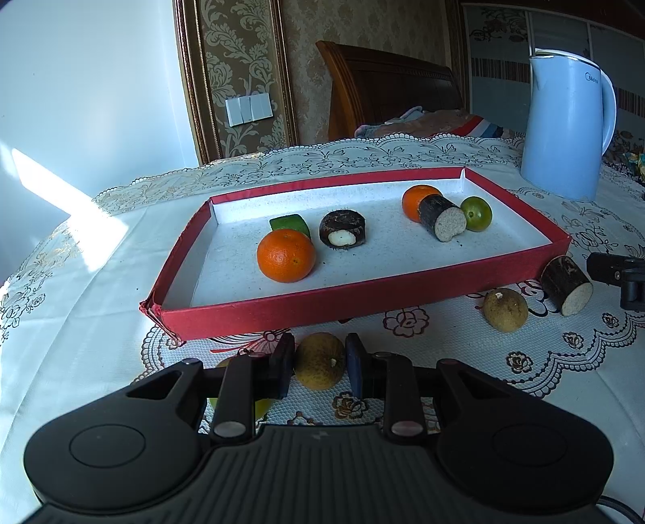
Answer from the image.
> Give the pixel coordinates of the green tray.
can't see any green tray
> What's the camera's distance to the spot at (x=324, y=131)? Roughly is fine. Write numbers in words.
one thousand two hundred fifty-four millimetres
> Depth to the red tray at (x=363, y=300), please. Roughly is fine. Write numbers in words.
one hundred eighty-six millimetres
